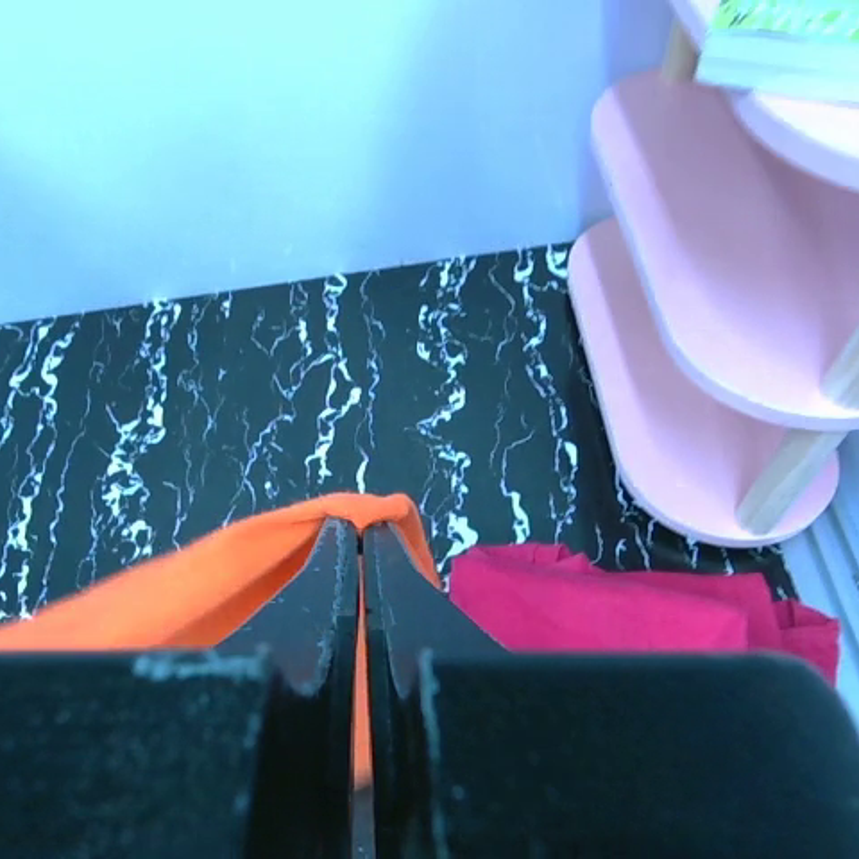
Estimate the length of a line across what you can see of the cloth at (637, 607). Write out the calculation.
Actual size ≈ 28.5 cm
Edges: (450, 588), (838, 629)
Size in the image = √((838 − 450)² + (629 − 588)²) = 390 px
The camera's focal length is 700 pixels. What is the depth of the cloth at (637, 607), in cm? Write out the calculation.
Distance from the camera = focal length × actual size ÷ size in the image = 700 × 28.5 ÷ 390 = 51.2 cm
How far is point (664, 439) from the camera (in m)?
0.606
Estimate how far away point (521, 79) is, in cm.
64.1
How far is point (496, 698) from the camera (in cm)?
3.3
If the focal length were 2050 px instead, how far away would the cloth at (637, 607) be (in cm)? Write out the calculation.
Distance from the camera = focal length × actual size ÷ size in the image = 2050 × 28.5 ÷ 390 = 149.8 cm
